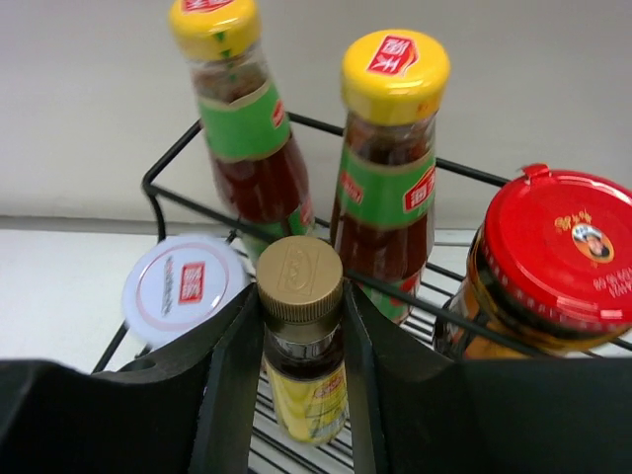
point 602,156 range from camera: 14.4 inches
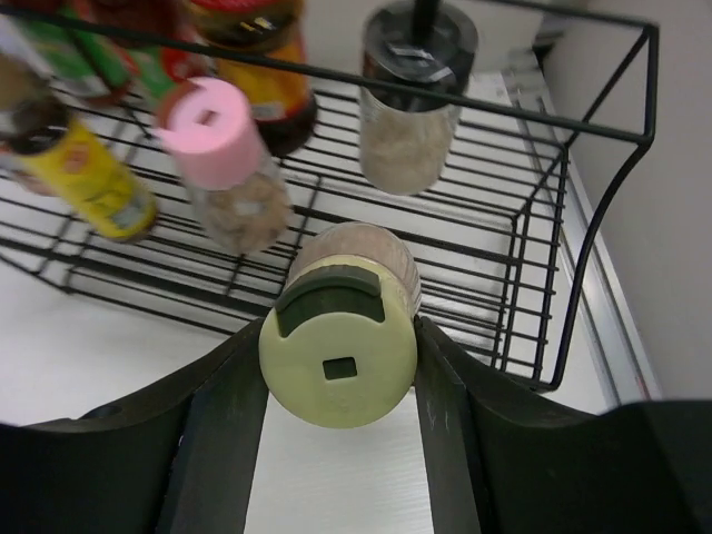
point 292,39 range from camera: 9.6 inches
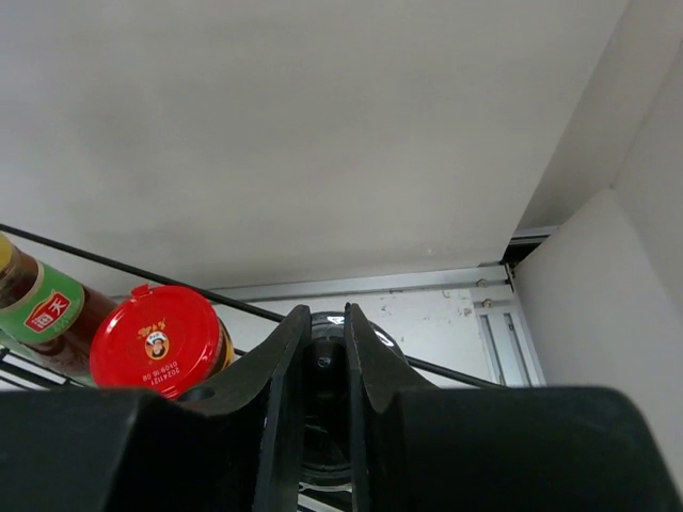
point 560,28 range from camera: 12.1 inches
